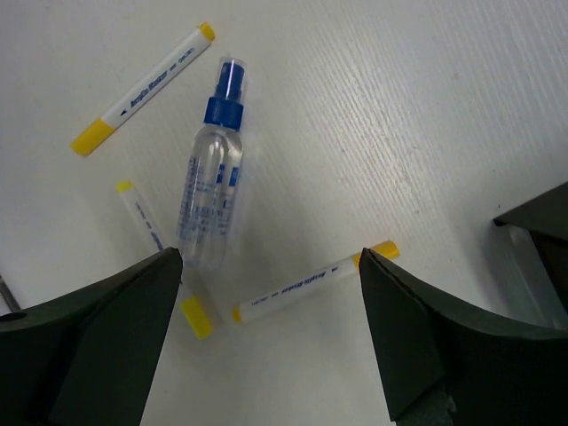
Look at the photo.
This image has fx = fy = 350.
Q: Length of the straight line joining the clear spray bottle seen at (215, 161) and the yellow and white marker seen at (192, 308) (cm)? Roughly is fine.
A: 11 cm
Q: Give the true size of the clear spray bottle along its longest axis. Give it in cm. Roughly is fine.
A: 14 cm
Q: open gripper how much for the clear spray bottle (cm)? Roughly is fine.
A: 3 cm
